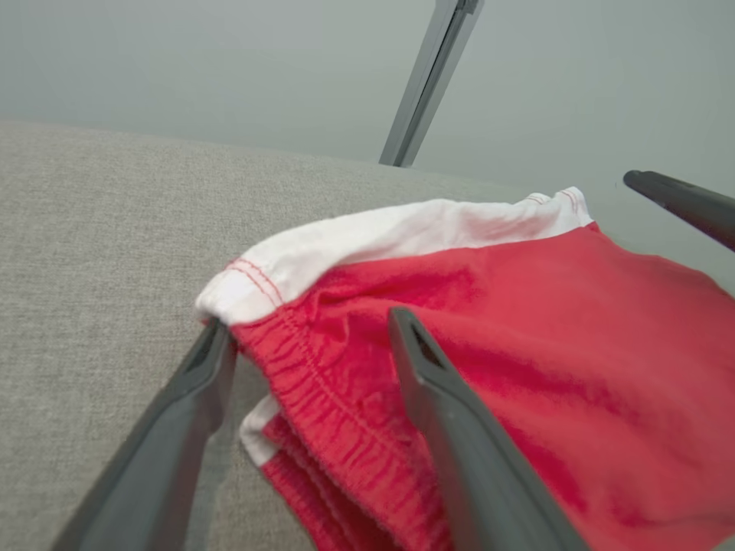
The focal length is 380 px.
**What's the z-distance of the spot at (249, 417) from the camera, in meters?**
0.106 m.

**Which object, the spot at (701, 75) or the spot at (80, 67), has more distance to the camera?**
The spot at (701, 75).

**The spot at (423, 367) is how far from the camera, in meters?**
0.084 m.

**is the spot at (335, 40) closer than 1.2 m to the camera
Reply YES or NO.**
YES.

**Along the viewing direction, how far away is the spot at (198, 190), in meters?**
0.209 m.

**Compute the depth of the spot at (221, 193) in camera coordinates. (Unit: meters)**
0.213 m.

